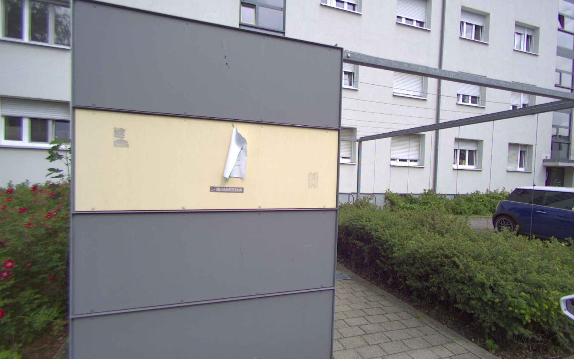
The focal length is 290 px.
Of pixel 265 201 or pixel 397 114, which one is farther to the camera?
pixel 397 114

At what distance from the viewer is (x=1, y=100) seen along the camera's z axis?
817 centimetres

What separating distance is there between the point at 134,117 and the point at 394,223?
12.3 feet

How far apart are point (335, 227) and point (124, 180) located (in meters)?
4.10

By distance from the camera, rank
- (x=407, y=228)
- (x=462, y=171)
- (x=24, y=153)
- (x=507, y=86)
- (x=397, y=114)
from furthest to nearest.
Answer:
(x=462, y=171) → (x=397, y=114) → (x=24, y=153) → (x=407, y=228) → (x=507, y=86)

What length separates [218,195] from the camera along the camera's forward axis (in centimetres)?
178

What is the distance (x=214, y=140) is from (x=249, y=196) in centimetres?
39

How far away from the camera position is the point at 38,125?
8.53 m

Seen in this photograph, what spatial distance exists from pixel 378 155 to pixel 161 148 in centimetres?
1127

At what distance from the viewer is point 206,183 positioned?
5.83 feet

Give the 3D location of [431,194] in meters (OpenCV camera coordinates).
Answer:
(5.73, 0.50, 11.82)

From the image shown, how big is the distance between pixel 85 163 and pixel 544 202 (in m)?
9.08

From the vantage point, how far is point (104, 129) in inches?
62.0

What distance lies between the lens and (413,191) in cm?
1278

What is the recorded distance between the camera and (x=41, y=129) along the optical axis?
8620 mm

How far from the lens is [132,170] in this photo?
163 centimetres

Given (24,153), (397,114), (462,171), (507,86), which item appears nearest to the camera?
(507,86)

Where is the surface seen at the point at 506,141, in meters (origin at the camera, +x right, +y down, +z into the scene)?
(10.88, -1.94, 14.74)

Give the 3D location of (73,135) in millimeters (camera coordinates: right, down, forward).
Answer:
(-1157, -238, 1576)

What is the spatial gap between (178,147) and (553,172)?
21.6 m

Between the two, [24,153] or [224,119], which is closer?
[224,119]

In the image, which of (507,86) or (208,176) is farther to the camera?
(507,86)

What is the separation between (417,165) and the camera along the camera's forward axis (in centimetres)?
1268
